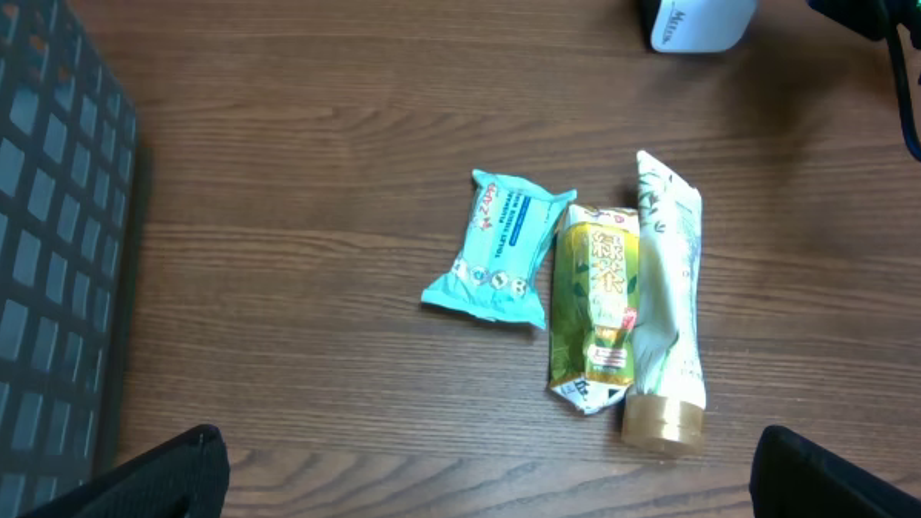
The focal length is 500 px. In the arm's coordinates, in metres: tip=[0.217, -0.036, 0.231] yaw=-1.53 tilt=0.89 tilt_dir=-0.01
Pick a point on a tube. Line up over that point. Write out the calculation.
Tube: pixel (666, 394)
Going straight down, the gripper lands at: (454, 491)
Offset right in the picture ≈ 0.126 m
Offset up in the picture ≈ 0.054 m
Picture right, in the arm's axes = (cos(yaw), sin(yaw)) = (cos(-1.53), sin(-1.53)) = (0.041, -0.999)
Picture up, in the arm's axes = (-sin(yaw), cos(yaw)) = (0.999, 0.041)
Move = offset right × picture right + offset up × picture up = 0.126 × (0.041, -0.999) + 0.054 × (0.999, 0.041) = (0.059, -0.124) m
Goal = tip + move = (0.217, -0.036) + (0.059, -0.124) = (0.276, -0.160) m
Distance to move = √(0.059² + (-0.124)²) = 0.137 m
Lined up before the move (within 0.02 m)? 0.137 ≥ 0.02, so no
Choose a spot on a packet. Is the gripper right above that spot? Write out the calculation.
Packet: pixel (485, 289)
Going straight down, the gripper lands at: (454, 491)
Offset right in the picture ≈ 0.016 m
Offset up in the picture ≈ 0.126 m
Picture right, in the arm's axes = (cos(yaw), sin(yaw)) = (cos(-1.53), sin(-1.53)) = (0.041, -0.999)
Picture up, in the arm's axes = (-sin(yaw), cos(yaw)) = (0.999, 0.041)
Move = offset right × picture right + offset up × picture up = 0.016 × (0.041, -0.999) + 0.126 × (0.999, 0.041) = (0.127, -0.011) m
Goal = tip + move = (0.217, -0.036) + (0.127, -0.011) = (0.344, -0.047) m
Distance to move = √(0.127² + (-0.011)²) = 0.127 m
Lined up (within 0.02 m)? 0.127 ≥ 0.02, so no
